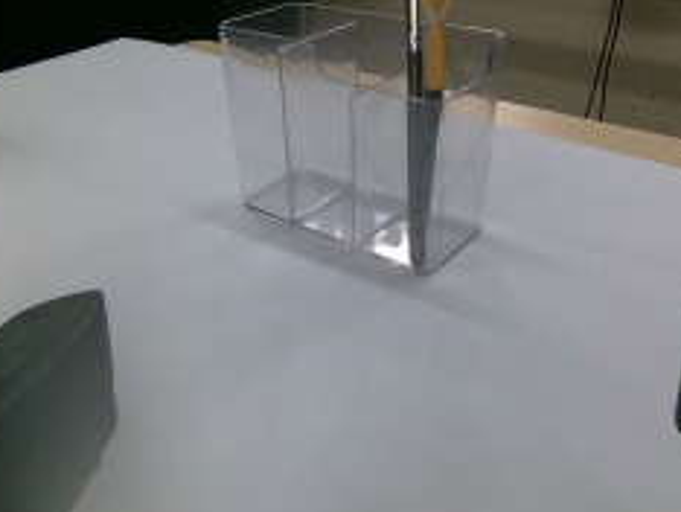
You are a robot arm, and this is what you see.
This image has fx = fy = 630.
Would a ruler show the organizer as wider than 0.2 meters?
no
